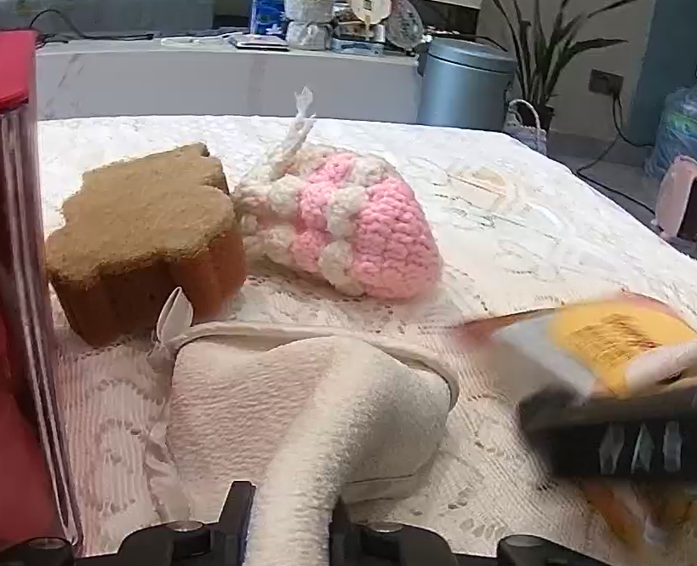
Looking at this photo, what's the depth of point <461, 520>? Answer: About 155 millimetres from the camera.
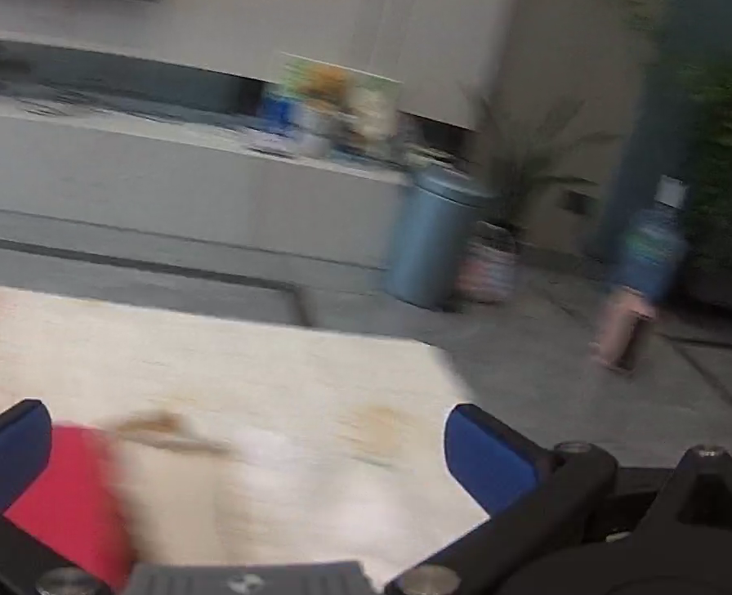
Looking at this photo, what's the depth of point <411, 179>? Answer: About 1758 millimetres from the camera.
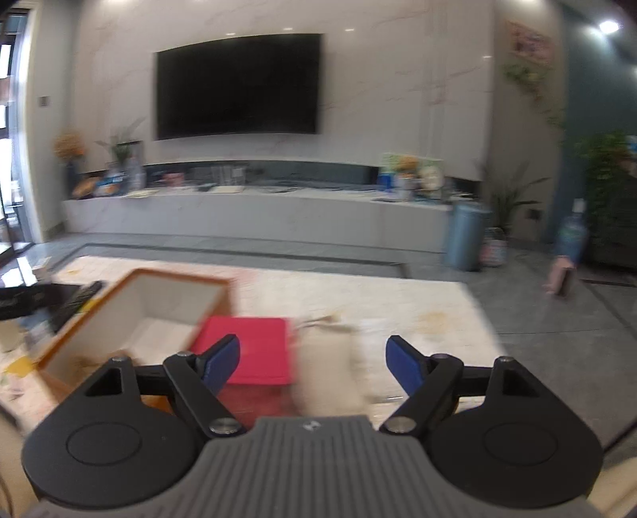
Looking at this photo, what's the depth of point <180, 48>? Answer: About 1384 millimetres from the camera.
